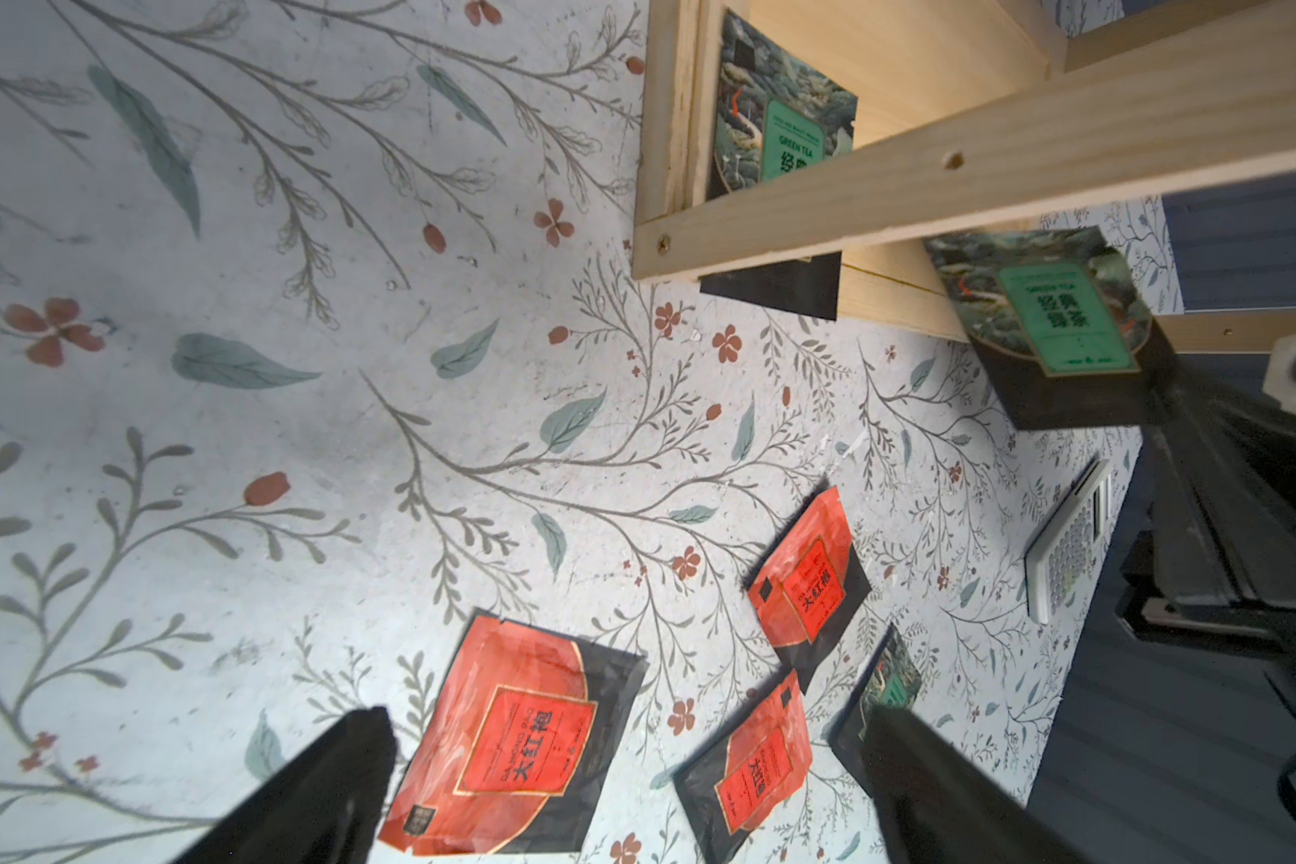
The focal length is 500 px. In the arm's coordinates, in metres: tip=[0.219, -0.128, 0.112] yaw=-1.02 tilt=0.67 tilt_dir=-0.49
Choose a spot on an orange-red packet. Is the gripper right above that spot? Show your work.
Orange-red packet: pixel (754, 764)
Going straight down, the gripper lands at: (464, 565)
Error right in the image: about 0.148 m
Error up in the image: about -0.135 m
Image right, in the arm's axes = (cos(yaw), sin(yaw)) = (cos(-1.02), sin(-1.02)) = (0.523, -0.852)
Image up, in the arm's axes = (-sin(yaw), cos(yaw)) = (0.852, 0.523)
Move = error right * image right + error up * image up = 0.148 * (0.523, -0.852) + (-0.135) * (0.852, 0.523) = (-0.038, -0.197) m
Target = tip + move = (0.219, -0.128) + (-0.038, -0.197) = (0.181, -0.325) m
Distance to move = sqrt((-0.038)^2 + (-0.197)^2) = 0.201 m
Lined up (within 0.02 m)? 0.201 >= 0.02, so no
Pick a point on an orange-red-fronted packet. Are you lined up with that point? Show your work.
Orange-red-fronted packet: pixel (500, 789)
Going straight down, the gripper lands at: (464, 565)
Error right in the image: about 0.010 m
Error up in the image: about -0.086 m
Image right, in the arm's axes = (cos(yaw), sin(yaw)) = (cos(-1.02), sin(-1.02)) = (0.523, -0.852)
Image up, in the arm's axes = (-sin(yaw), cos(yaw)) = (0.852, 0.523)
Move = error right * image right + error up * image up = 0.010 * (0.523, -0.852) + (-0.086) * (0.852, 0.523) = (-0.068, -0.053) m
Target = tip + move = (0.219, -0.128) + (-0.068, -0.053) = (0.151, -0.181) m
Distance to move = sqrt((-0.068)^2 + (-0.053)^2) = 0.086 m
Lined up (within 0.02 m)? 0.086 >= 0.02, so no
